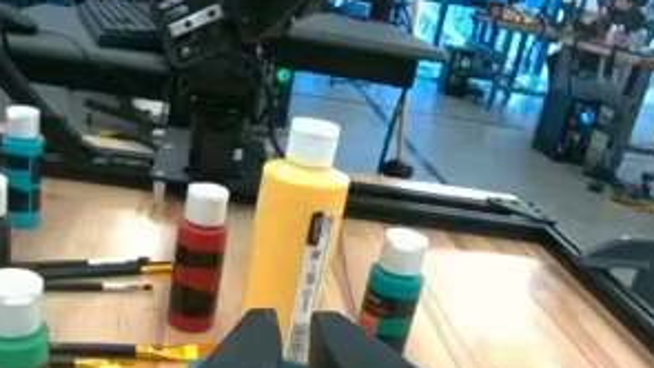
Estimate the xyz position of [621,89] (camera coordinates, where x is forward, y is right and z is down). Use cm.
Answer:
(478.9, 180.2, -56.2)

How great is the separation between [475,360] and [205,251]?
212 millimetres

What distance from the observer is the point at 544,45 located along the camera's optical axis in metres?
5.222

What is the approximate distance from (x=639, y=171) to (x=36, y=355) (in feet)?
15.974

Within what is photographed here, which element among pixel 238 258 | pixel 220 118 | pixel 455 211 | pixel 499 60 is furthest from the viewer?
pixel 499 60

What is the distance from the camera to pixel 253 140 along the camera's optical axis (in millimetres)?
788

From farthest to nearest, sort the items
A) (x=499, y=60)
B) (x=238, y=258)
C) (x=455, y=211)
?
(x=499, y=60), (x=455, y=211), (x=238, y=258)

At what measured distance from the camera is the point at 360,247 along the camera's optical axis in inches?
27.47

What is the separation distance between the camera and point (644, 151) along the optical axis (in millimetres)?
4616

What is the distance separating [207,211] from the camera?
0.456 metres

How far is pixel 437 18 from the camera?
5.187 m

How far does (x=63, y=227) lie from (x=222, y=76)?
219 mm

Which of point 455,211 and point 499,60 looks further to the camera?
point 499,60

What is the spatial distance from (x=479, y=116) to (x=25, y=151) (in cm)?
522.6

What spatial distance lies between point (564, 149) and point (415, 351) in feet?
15.480

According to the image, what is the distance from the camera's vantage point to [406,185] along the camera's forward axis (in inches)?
35.49

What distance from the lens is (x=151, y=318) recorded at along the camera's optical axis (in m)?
0.484

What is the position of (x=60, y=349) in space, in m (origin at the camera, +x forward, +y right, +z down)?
(0.417, -0.163, 0.101)

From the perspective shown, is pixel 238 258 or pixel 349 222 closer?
pixel 238 258

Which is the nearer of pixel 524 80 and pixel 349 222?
pixel 349 222

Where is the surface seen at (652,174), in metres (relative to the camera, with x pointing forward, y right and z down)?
(4.579, 1.925, -0.040)

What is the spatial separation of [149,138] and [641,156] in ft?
14.445

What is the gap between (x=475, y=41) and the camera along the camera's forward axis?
521.9 cm
